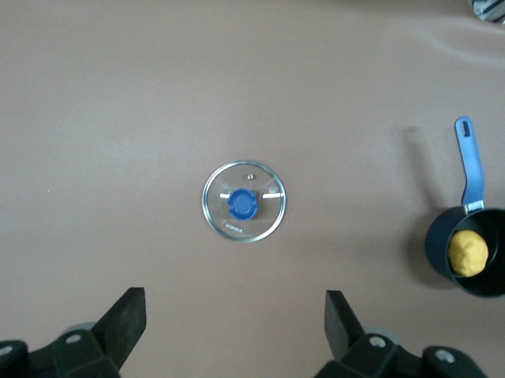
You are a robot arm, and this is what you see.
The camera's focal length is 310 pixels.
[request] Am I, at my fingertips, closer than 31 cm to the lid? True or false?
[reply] False.
